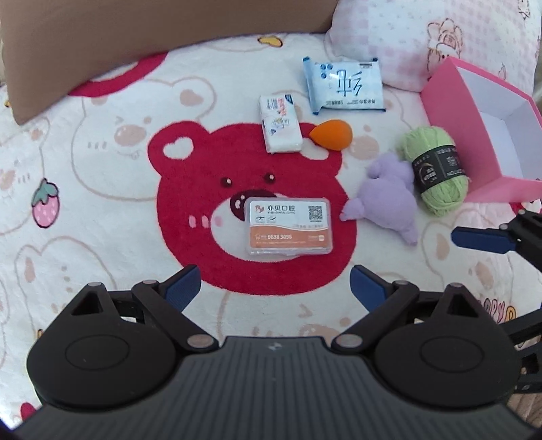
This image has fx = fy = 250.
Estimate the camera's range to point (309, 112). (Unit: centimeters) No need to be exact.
32 centimeters
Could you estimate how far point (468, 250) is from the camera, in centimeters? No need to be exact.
28 centimeters
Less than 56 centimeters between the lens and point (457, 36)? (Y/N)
Y
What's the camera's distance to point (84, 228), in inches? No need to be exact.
10 inches
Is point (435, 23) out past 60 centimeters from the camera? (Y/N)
N
